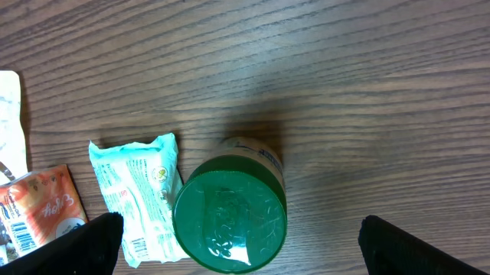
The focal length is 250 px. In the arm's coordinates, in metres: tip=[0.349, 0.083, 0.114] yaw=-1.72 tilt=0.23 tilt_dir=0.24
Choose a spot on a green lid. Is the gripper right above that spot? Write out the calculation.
Green lid: at (230, 221)
Going straight down, the gripper lands at: (248, 188)
Offset right in the picture ≈ -0.009 m
Offset up in the picture ≈ -0.019 m
Picture right, in the arm's axes = (cos(yaw), sin(yaw)) = (cos(-1.72), sin(-1.72)) = (-0.149, -0.989)
Picture up, in the arm's axes = (-sin(yaw), cos(yaw)) = (0.989, -0.149)
Move = offset right * picture right + offset up * picture up = -0.009 * (-0.149, -0.989) + (-0.019) * (0.989, -0.149) = (-0.017, 0.012) m
New position = tip + move = (0.349, 0.083) + (-0.017, 0.012) = (0.332, 0.095) m
Distance to move = sqrt((-0.017)^2 + 0.012^2) = 0.021 m
Lined up (within 0.02 m)? 0.021 >= 0.02, so no
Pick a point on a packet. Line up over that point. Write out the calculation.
Packet: at (135, 166)
Going straight down, the gripper lands at: (248, 188)
Offset right in the picture ≈ -0.095 m
Offset up in the picture ≈ -0.012 m (measured in the arm's xy plane; from this camera angle, the point appears above the landing spot)
Picture right, in the arm's axes = (cos(yaw), sin(yaw)) = (cos(-1.72), sin(-1.72)) = (-0.149, -0.989)
Picture up, in the arm's axes = (-sin(yaw), cos(yaw)) = (0.989, -0.149)
Move = offset right * picture right + offset up * picture up = -0.095 * (-0.149, -0.989) + (-0.012) * (0.989, -0.149) = (0.002, 0.096) m
New position = tip + move = (0.349, 0.083) + (0.002, 0.096) = (0.351, 0.179) m
Distance to move = sqrt(0.002^2 + 0.096^2) = 0.096 m
Lined up to begin with (within 0.02 m)? 0.096 >= 0.02, so no
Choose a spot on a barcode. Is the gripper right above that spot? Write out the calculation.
Barcode: at (138, 243)
Going straight down, the gripper lands at: (248, 188)
Offset right in the picture ≈ -0.105 m
Offset up in the picture ≈ -0.091 m
Picture right, in the arm's axes = (cos(yaw), sin(yaw)) = (cos(-1.72), sin(-1.72)) = (-0.149, -0.989)
Picture up, in the arm's axes = (-sin(yaw), cos(yaw)) = (0.989, -0.149)
Move = offset right * picture right + offset up * picture up = -0.105 * (-0.149, -0.989) + (-0.091) * (0.989, -0.149) = (-0.074, 0.117) m
New position = tip + move = (0.349, 0.083) + (-0.074, 0.117) = (0.275, 0.200) m
Distance to move = sqrt((-0.074)^2 + 0.117^2) = 0.138 m
Lined up (within 0.02 m)? 0.138 >= 0.02, so no
